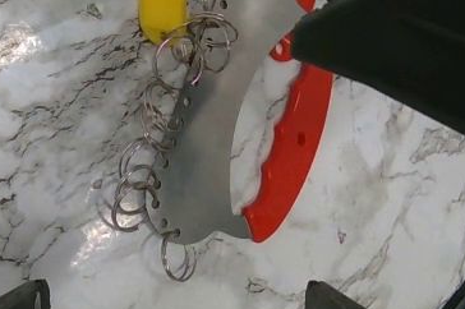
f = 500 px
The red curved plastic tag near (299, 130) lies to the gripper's right.
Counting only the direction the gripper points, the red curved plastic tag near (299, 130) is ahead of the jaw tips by 12.9 centimetres.
